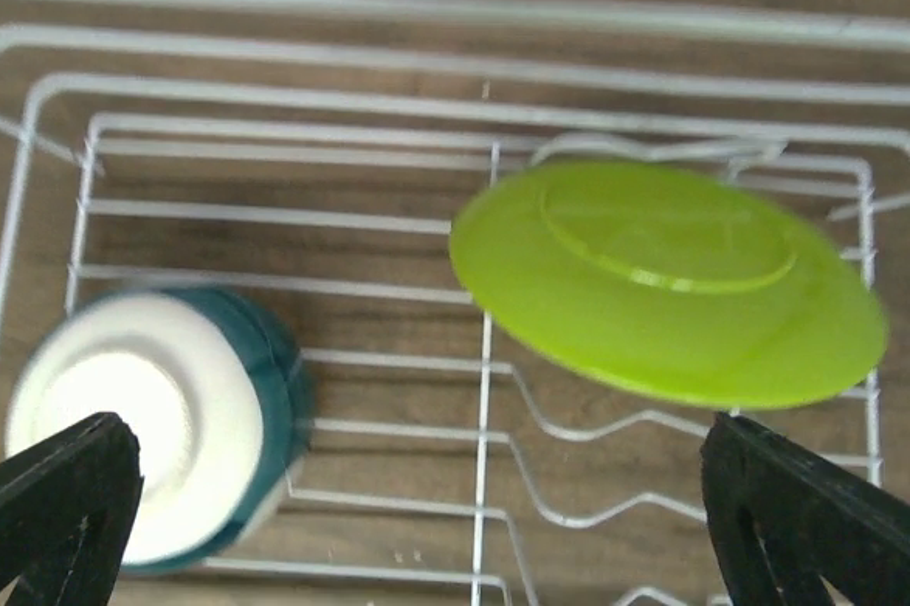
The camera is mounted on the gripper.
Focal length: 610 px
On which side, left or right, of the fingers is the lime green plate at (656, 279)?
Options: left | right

right

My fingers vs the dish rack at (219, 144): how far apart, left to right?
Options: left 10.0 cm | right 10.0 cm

left 10.0 cm

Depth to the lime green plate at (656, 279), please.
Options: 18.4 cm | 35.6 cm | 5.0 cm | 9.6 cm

18.4 cm

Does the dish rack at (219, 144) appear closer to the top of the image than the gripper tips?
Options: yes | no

yes

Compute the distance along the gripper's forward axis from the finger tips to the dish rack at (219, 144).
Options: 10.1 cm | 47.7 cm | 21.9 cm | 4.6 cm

21.9 cm

